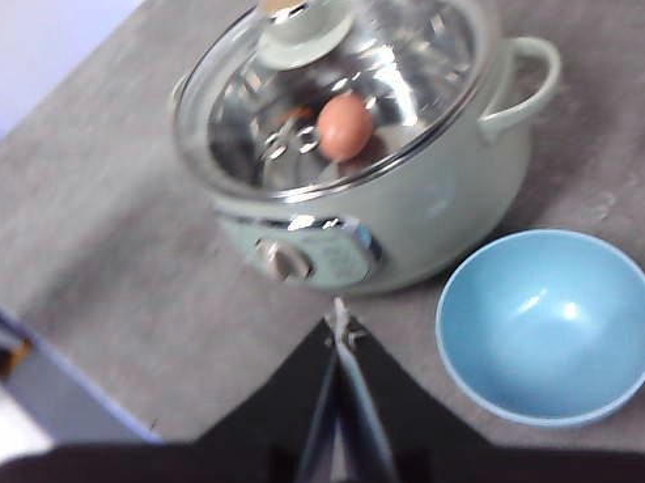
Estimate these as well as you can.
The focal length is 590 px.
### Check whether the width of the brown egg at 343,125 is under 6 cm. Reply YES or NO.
YES

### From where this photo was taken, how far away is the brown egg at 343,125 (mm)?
I'd say 445 mm.

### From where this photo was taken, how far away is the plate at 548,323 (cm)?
Maybe 37.6 cm.

